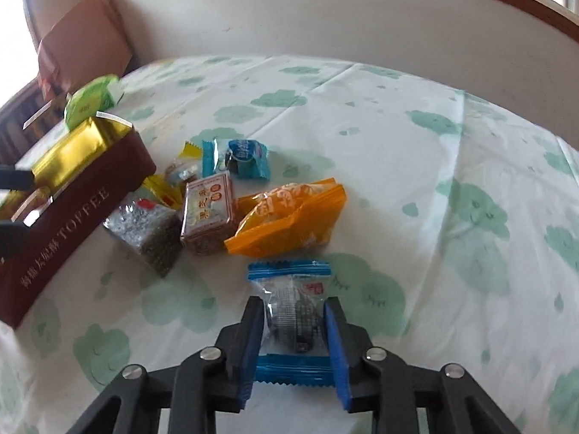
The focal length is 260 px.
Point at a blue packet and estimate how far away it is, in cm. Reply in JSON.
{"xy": [243, 157], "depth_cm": 18.3}
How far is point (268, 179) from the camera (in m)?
0.191
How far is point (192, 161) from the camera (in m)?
0.194
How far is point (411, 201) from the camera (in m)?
0.166
